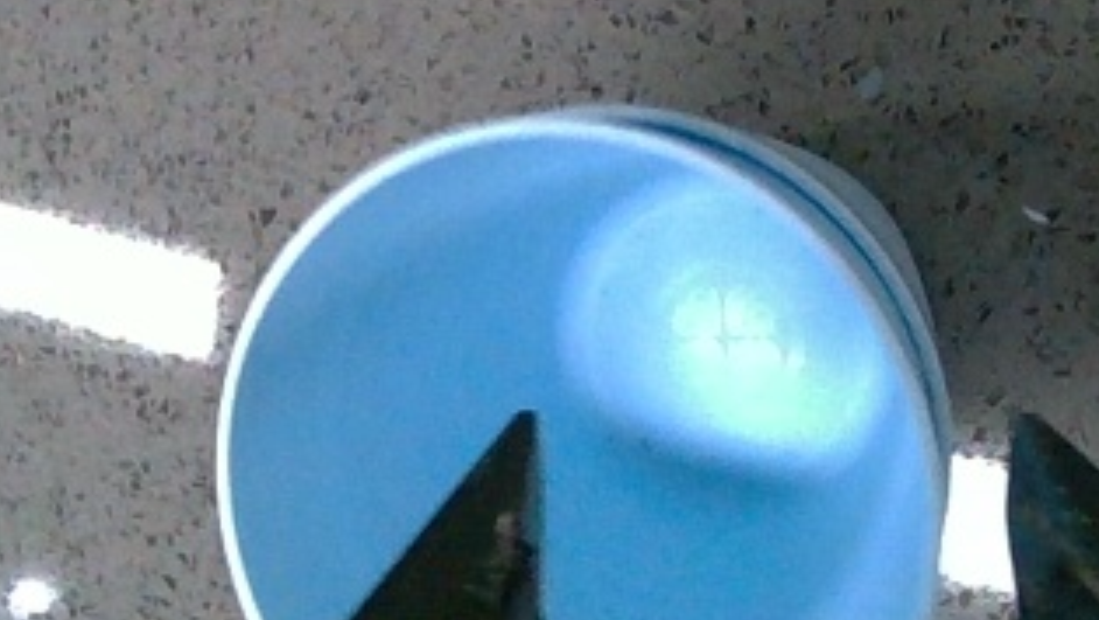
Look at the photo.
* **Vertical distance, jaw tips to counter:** 5.3 inches.
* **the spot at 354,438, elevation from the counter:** 3.3 inches.
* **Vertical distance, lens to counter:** 9.1 inches.
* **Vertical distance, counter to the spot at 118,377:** 0.0 inches.
